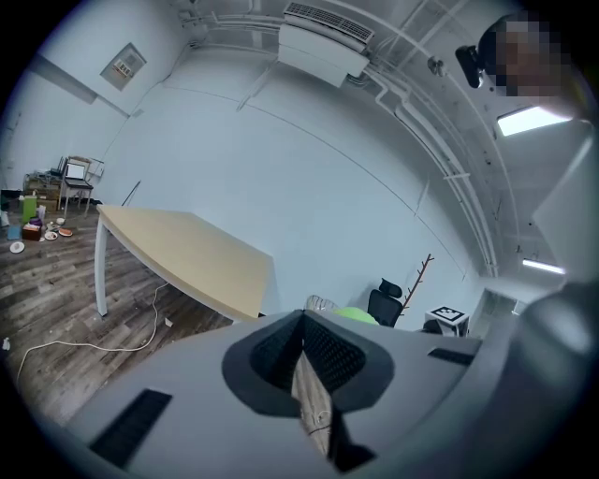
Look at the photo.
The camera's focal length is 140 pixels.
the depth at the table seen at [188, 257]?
0.55 meters
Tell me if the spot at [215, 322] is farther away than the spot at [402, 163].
no
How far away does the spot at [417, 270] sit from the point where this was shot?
1.64 meters
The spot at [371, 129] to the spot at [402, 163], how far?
0.59 meters
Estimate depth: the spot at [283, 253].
1.43 meters
